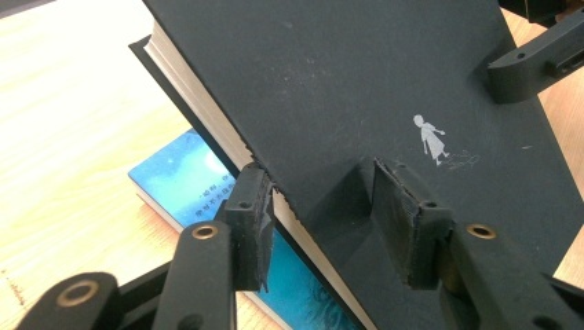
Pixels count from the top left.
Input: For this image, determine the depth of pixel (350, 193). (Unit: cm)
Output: 10.0
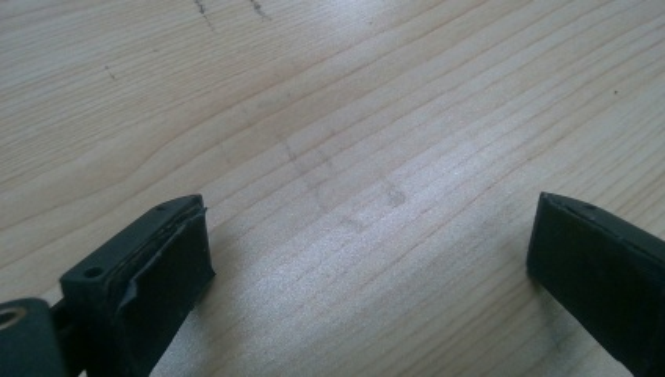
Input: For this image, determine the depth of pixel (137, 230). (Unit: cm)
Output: 6.9
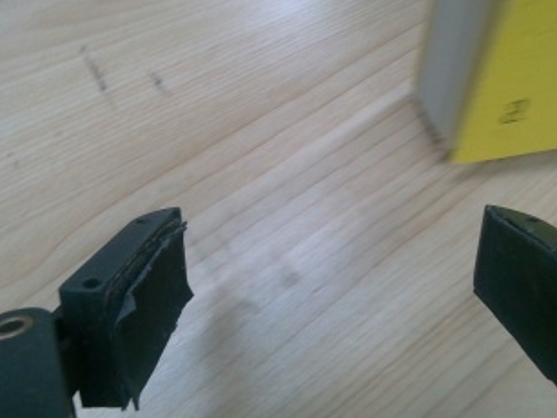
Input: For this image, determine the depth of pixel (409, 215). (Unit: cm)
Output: 14.3
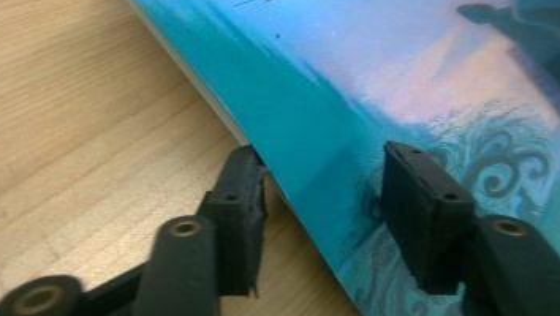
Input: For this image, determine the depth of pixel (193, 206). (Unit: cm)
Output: 13.3
